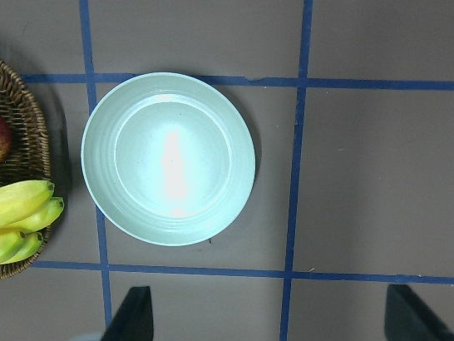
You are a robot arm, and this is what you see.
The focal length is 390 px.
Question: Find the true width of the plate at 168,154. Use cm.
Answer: I'd say 19.6 cm.

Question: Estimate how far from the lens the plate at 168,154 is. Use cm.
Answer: The depth is 45.5 cm.

